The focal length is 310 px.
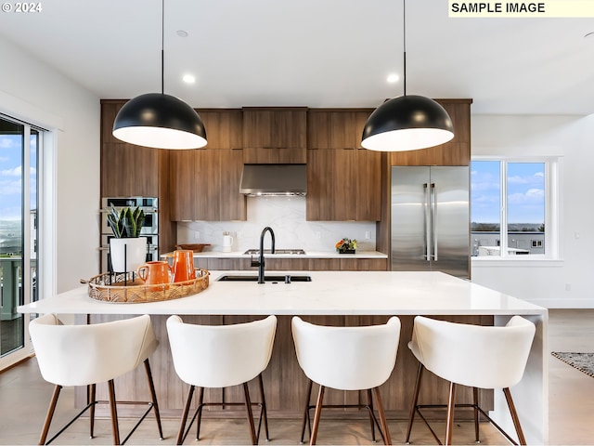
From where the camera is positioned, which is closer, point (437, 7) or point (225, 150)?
point (437, 7)

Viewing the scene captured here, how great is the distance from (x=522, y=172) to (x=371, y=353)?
4608mm

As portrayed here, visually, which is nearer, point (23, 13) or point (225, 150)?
point (23, 13)

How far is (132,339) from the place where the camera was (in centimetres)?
149

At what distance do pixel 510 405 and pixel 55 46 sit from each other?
13.5 ft

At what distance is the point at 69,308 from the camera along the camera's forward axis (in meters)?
1.54

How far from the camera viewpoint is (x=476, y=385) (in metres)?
1.42

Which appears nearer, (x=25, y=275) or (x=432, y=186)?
(x=25, y=275)

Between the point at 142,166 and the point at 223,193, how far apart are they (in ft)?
3.34

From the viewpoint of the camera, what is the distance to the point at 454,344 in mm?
1419

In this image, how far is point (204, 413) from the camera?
195 cm

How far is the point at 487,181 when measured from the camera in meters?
4.59

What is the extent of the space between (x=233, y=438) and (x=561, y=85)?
4598mm

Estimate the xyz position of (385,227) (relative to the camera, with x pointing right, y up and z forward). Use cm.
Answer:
(111, -5, 385)

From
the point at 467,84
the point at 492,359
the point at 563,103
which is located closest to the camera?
the point at 492,359

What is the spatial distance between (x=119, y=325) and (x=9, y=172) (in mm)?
2471

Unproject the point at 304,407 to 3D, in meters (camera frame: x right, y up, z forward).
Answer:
(0.04, -1.00, 1.68)

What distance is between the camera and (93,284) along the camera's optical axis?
5.68 feet

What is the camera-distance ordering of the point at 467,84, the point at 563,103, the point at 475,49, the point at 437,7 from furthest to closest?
the point at 563,103
the point at 467,84
the point at 475,49
the point at 437,7

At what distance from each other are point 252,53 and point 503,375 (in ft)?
9.52

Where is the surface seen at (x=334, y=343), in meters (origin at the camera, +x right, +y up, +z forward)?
(0.17, -0.53, 1.37)

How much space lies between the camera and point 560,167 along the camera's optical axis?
4477mm

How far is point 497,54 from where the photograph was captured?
9.05ft
